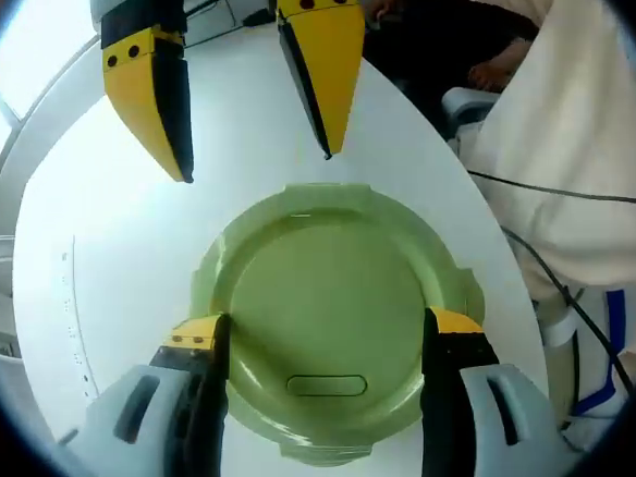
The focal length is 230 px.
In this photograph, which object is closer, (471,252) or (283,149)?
(471,252)

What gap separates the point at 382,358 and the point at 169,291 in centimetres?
20.4

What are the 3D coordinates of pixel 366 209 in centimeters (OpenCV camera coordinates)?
(2.9, -1.7, 13.4)

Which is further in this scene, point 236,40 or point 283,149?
point 236,40

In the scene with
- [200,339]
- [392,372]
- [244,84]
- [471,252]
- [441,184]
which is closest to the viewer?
[200,339]

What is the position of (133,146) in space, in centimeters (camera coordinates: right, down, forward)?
(-29.6, -13.9, 25.6)

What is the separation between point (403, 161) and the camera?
0.23 metres

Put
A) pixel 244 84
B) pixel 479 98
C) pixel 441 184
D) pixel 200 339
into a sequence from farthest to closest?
pixel 479 98
pixel 244 84
pixel 441 184
pixel 200 339

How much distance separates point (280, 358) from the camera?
0.12 metres

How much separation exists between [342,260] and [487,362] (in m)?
0.09

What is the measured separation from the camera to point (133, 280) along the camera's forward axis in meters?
0.20

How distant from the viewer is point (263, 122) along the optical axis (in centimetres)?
25.3

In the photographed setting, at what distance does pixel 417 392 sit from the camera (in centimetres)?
10.0

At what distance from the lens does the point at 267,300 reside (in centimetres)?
12.5

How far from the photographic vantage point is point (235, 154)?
239mm

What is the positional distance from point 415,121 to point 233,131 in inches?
9.16

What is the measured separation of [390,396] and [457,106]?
1.672ft

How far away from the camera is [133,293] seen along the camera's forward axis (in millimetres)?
193

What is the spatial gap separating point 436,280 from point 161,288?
0.24 meters

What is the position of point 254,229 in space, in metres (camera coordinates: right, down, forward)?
(-0.038, -0.005, 0.132)

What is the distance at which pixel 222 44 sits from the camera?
34.1 cm

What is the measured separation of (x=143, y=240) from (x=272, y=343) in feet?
0.68

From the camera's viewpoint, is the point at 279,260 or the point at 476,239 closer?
the point at 279,260
